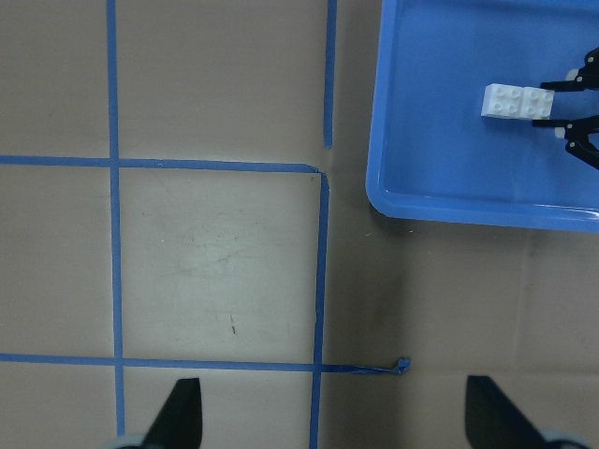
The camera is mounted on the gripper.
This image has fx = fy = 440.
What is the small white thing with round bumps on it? A toy building block
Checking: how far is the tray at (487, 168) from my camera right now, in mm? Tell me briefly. About 489 millimeters.
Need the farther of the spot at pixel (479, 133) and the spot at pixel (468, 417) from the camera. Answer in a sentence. I think the spot at pixel (479, 133).
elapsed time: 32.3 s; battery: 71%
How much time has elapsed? The elapsed time is 32.3 seconds.
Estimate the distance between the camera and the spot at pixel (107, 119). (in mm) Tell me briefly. Roughly 474 millimeters from the viewpoint.
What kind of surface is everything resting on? It is a flat tan surface marked with blue lines.
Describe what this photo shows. A tan surface is marked with a grid of blue lines, and part of a blue tray is at the upper right. A small white block sits in the tray next to a dark claw-like object. Dark gripper parts show along the bottom edge.
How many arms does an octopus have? Eight arms
